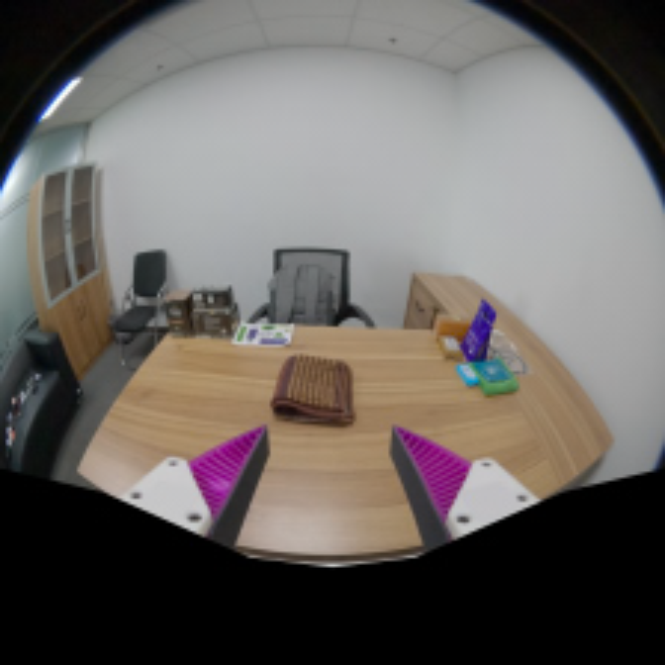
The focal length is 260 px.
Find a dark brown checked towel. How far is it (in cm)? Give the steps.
Position in the image: (310, 390)
Endpoints: (277, 390), (351, 390)
Apparent size = 351 - 277 = 74 px
Physical size ~ 17.4 cm
Distance = focal length * physical size / apparent size = 260 * 17.4 / 74 = 61.1 cm
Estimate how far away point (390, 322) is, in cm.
215.0
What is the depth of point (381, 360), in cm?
76.2
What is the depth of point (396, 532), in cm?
32.7
